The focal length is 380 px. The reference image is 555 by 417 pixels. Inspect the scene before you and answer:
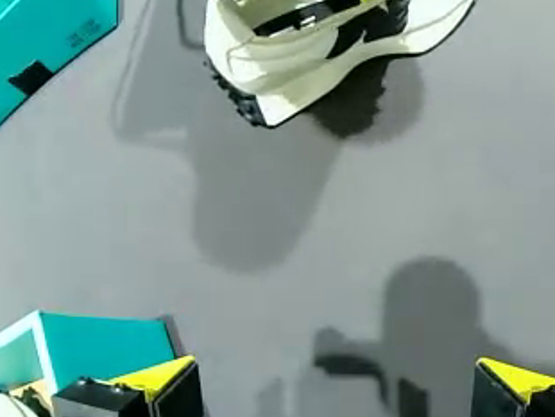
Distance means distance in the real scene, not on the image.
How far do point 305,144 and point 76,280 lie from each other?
27.3cm

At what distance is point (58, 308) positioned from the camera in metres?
0.356

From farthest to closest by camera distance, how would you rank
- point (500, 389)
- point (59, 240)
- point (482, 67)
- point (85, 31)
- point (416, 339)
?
point (85, 31)
point (59, 240)
point (482, 67)
point (416, 339)
point (500, 389)

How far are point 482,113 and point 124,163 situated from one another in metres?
0.349

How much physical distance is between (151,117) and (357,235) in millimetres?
249

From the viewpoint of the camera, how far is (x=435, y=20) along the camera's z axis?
0.293 m

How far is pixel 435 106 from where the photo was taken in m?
0.297

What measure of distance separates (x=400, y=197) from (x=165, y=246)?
8.17 inches

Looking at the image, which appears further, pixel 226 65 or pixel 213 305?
pixel 213 305

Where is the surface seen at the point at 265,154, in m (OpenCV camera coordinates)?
(-0.011, -0.046, 0.329)

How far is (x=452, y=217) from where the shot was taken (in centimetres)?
26.8

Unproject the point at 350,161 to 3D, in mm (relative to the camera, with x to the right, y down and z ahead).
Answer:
(59, -38, 305)

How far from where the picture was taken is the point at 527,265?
0.240m

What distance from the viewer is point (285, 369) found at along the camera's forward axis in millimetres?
274

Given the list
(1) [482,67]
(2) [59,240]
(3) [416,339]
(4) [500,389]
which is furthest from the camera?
(2) [59,240]

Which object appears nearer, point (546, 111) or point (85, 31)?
point (546, 111)

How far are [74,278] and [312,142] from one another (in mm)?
281

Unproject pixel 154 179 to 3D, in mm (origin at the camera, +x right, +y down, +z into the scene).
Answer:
(-121, -28, 357)

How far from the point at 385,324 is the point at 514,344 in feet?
0.333

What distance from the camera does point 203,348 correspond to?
0.298 m

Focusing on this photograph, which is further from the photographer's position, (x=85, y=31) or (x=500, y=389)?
(x=85, y=31)

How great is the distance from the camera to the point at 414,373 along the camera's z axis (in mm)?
245

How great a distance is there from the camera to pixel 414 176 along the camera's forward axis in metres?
0.286
